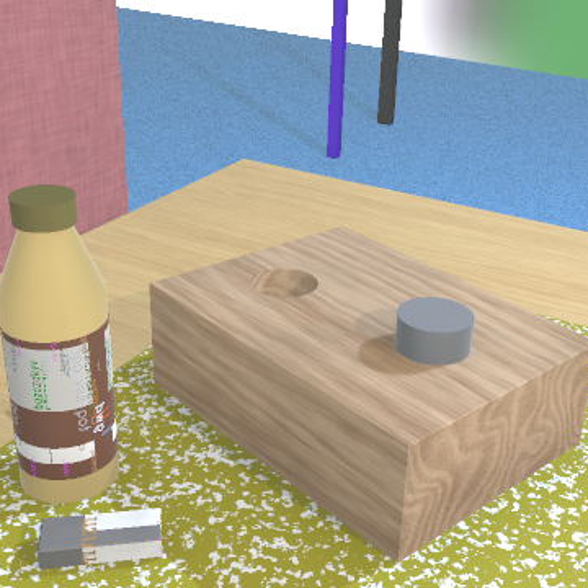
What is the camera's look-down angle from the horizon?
26°

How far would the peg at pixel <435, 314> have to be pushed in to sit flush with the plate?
20 millimetres

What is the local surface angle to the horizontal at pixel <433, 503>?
90°

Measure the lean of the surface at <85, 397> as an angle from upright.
0°

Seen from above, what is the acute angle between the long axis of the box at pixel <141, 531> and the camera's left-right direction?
8°

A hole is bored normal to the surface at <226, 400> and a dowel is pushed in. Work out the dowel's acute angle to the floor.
0°

